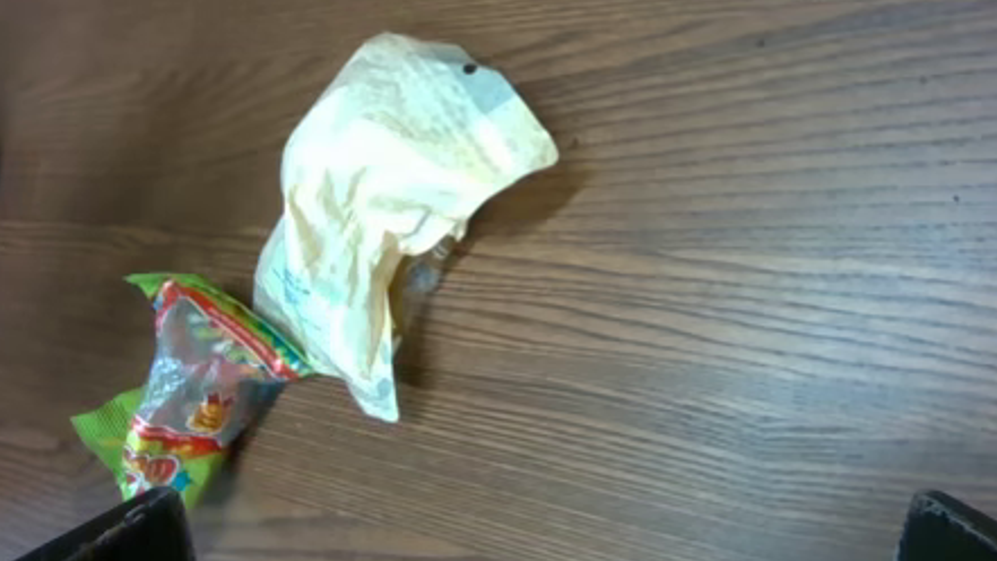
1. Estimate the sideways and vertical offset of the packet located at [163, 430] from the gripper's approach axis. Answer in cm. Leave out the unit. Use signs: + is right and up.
(-21.3, -18.5)
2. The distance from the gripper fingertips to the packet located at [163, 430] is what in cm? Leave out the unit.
38.2
